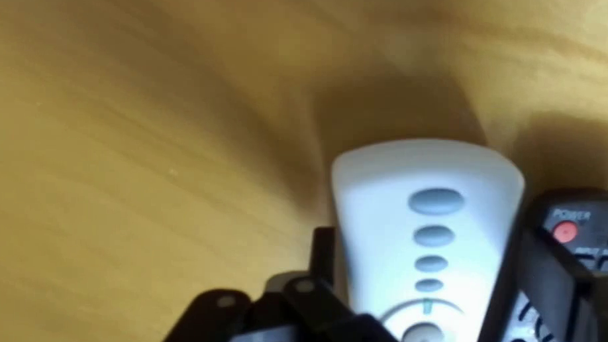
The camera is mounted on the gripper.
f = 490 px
1. the depth at the spot at (48, 67)?
Options: 0.044 m | 0.153 m | 0.287 m | 0.082 m
0.153 m
2. Checking: how far is the spot at (119, 271) from my camera right now?
Options: 0.086 m | 0.182 m
0.182 m
3. What is the Euclidean distance between the spot at (561, 54) and the spot at (48, 67)?
Options: 0.079 m | 0.038 m | 0.019 m | 0.162 m
0.162 m
4. camera to the spot at (561, 54) distance pls
Options: 0.318 m | 0.159 m
0.159 m
5. Is the spot at (310, 14) farther from the camera than the spot at (24, 339), or is it the other way around?
Options: the spot at (24, 339) | the spot at (310, 14)
the spot at (24, 339)
